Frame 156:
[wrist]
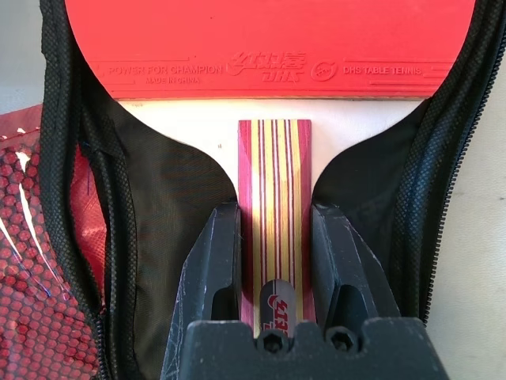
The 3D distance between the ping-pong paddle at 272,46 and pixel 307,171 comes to 4 centimeters.
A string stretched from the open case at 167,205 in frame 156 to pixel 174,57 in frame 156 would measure 5 centimeters.
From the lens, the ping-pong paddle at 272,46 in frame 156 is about 10 centimeters away.
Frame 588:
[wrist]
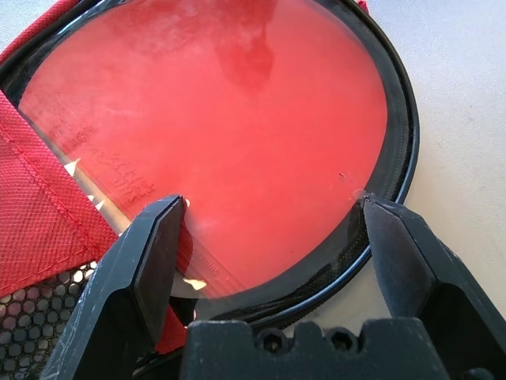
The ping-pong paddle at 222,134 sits 13 centimeters from the camera.
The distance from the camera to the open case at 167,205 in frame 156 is 12 centimeters.
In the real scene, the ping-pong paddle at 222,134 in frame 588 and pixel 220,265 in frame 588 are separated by 5 centimeters, point to point.
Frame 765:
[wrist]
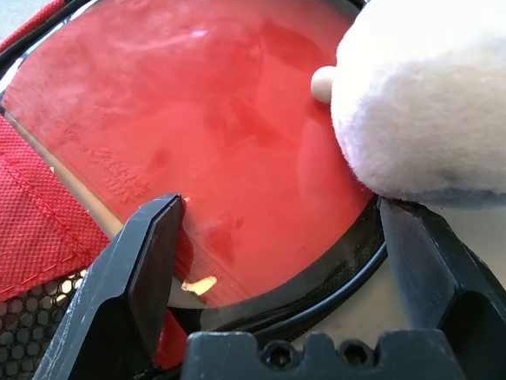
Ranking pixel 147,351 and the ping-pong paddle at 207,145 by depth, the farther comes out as the ping-pong paddle at 207,145.
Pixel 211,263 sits 11 centimeters from the camera.
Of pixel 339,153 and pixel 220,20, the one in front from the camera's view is pixel 339,153.
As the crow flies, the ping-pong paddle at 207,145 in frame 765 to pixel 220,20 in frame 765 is 7 centimeters.
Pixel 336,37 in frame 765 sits 15 centimeters from the camera.
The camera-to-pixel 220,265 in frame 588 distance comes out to 11 centimeters.
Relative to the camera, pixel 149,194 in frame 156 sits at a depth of 12 centimeters.
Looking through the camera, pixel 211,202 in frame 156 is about 12 centimeters away.
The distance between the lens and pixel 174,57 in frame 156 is 10 centimeters.
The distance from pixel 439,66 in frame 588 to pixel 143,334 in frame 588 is 18 centimeters.
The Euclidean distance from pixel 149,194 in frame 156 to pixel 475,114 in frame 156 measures 13 centimeters.
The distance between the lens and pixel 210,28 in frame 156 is 10 centimeters.
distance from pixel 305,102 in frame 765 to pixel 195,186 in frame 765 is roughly 6 centimeters
